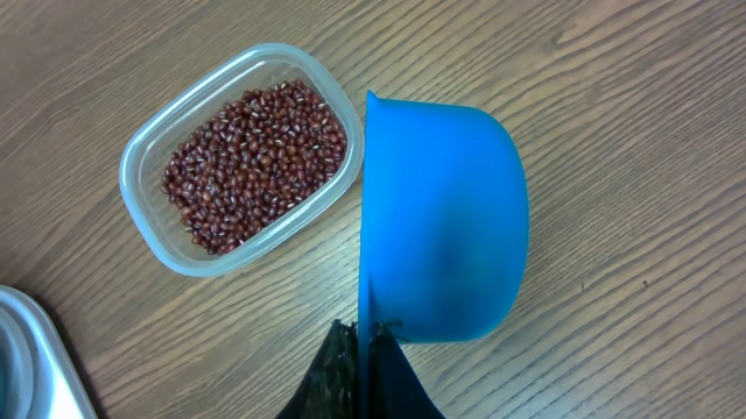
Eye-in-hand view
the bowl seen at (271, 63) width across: 161 millimetres
